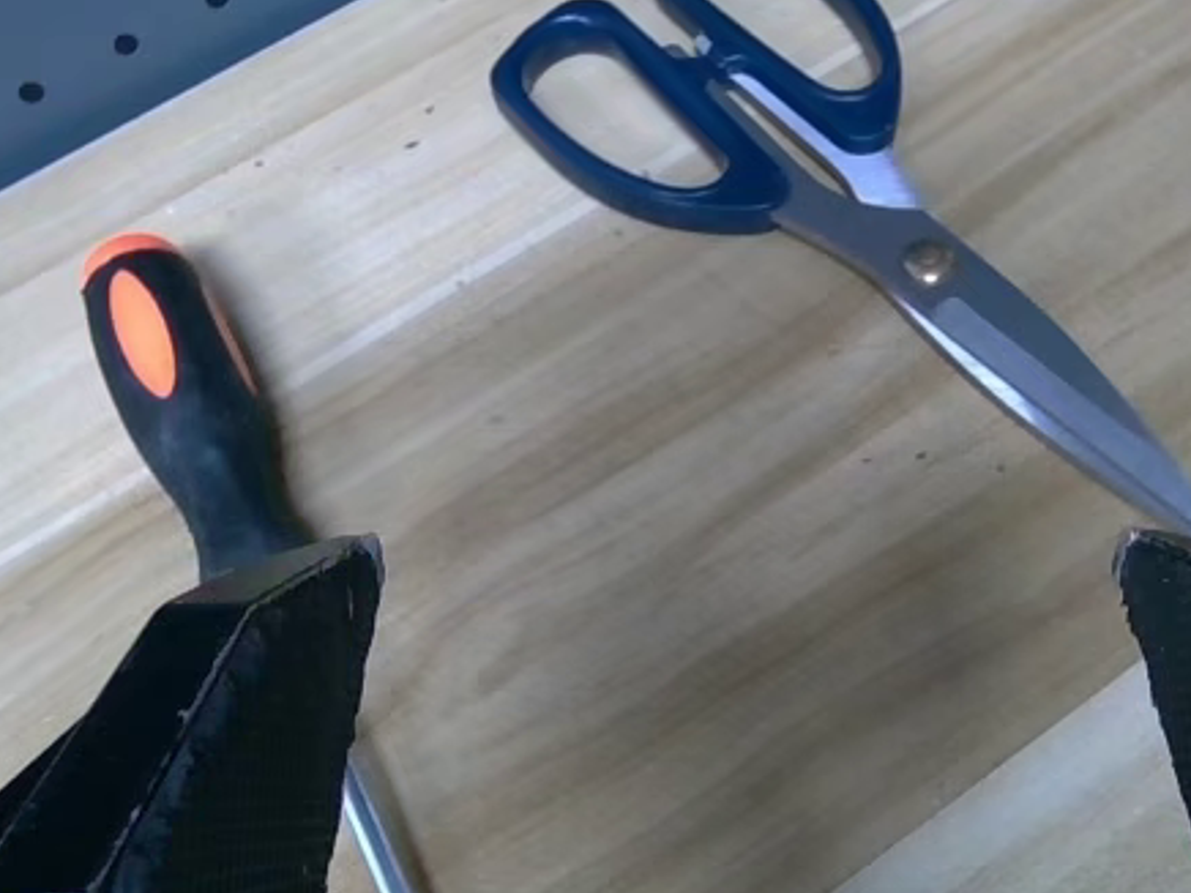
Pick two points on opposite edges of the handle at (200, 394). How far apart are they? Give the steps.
Real size ≈ 2.4 cm
Edges: (126, 428), (250, 372)
Size in pixels = √((250 − 126)² + (428 − 372)²) = 136 px
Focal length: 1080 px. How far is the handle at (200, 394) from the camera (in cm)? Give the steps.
Depth = focal length × real size ÷ size in pixels = 1080 × 2.4 ÷ 136 = 19.1 cm
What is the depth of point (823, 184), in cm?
22.3
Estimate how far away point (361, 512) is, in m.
0.204
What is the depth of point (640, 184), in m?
0.221
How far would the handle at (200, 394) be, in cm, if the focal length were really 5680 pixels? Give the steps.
Depth = focal length × real size ÷ size in pixels = 5680 × 2.4 ÷ 136 = 100.2 cm
